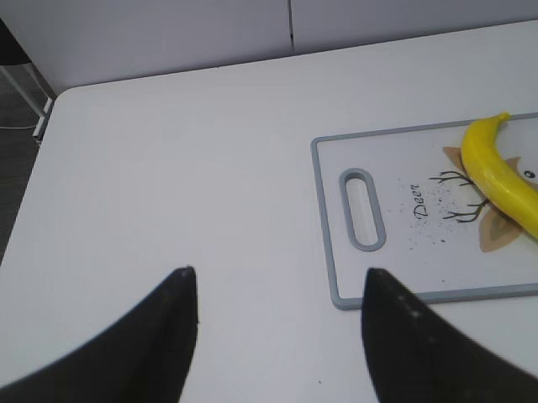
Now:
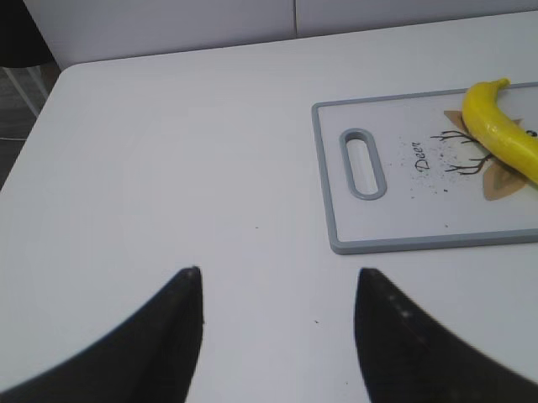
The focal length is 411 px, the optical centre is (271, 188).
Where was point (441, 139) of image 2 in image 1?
[440, 181]
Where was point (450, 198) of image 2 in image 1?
[447, 249]
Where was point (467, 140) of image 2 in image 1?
[465, 182]
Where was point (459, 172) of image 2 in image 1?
[457, 220]
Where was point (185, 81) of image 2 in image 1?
[183, 109]
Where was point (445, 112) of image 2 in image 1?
[443, 149]
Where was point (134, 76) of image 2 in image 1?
[132, 103]
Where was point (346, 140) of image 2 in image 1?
[346, 180]
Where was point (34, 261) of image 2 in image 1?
[50, 318]
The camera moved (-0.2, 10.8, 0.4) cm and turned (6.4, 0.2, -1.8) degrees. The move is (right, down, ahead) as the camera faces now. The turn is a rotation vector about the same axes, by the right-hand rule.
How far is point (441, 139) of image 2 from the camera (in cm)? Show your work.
Same point in image 1: (440, 181)
Lens distortion: small
With the camera's turn undone = (440, 181) rotated by (-6.4, -0.2, 1.8) degrees = (439, 232)
Parallax in y = 232 − 139 = 93 px
Pixels from centre = 232 − 188 = 44 px
Depth = (focal length × move down − pixels from centre × move ahead) ÷ parallax = (411 × 10.8 − 44 × 0.4) ÷ 93 = (4438.8 − 17.6) ÷ 93 = 4421.2 ÷ 93 = 47.5 cm
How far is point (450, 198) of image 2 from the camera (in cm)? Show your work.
Same point in image 1: (447, 249)
Lens distortion: small
With the camera's turn undone = (447, 249) rotated by (-6.4, -0.2, 1.8) degrees = (447, 302)
Parallax in y = 302 − 198 = 104 px
Pixels from centre = 302 − 188 = 114 px
Depth = (focal length × move down − pixels from centre × move ahead) ÷ parallax = (411 × 10.8 − 114 × 0.4) ÷ 104 = (4438.8 − 45.6) ÷ 104 = 4393.2 ÷ 104 = 42.2 cm
